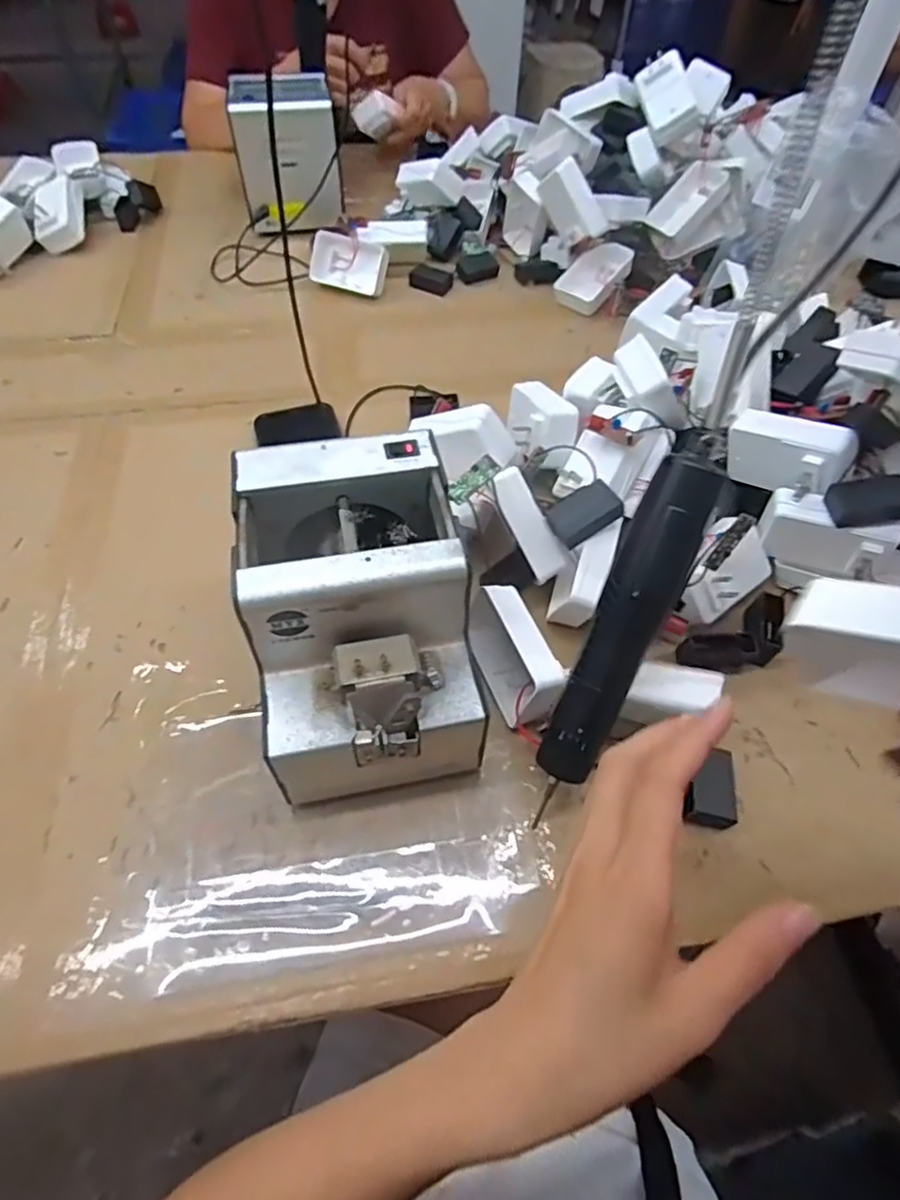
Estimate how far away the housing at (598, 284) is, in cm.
76.1
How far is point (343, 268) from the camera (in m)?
0.749
